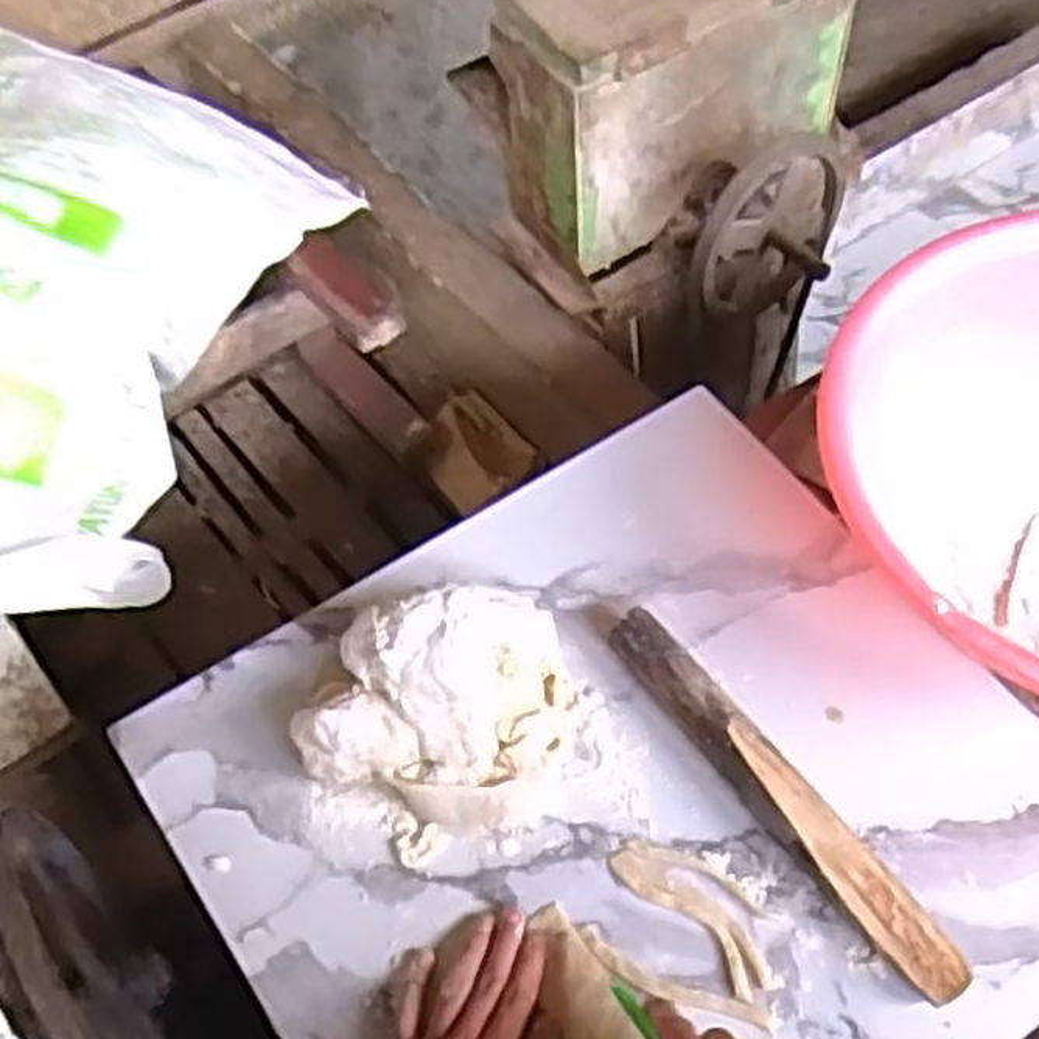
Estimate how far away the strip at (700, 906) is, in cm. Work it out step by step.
Edges: (623, 844), (769, 989)
Physical span ≈ 12.3 cm
Span in pixels = sqrt((769 - 623)^2 + (989 - 844)^2) = 206 px
Focal length ≈ 1130 px
Distance from the camera = focal length * physical span / span in pixels = 1130 * 12.3 / 206 = 67.5 cm
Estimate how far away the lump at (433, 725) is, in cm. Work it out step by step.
Edges: (290, 725), (571, 725)
Physical span ≈ 17.4 cm
Span in pixels = 571 - 290 = 281 px
Distance from the camera = focal length * physical span / span in pixels = 1130 * 17.4 / 281 = 70.0 cm
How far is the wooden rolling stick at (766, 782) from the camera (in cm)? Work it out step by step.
Edges: (618, 619), (960, 996)
Physical span ≈ 31.2 cm
Span in pixels = sqrt((960 - 618)^2 + (996 - 619)^2) = 509 px
Distance from the camera = focal length * physical span / span in pixels = 1130 * 31.2 / 509 = 69.3 cm
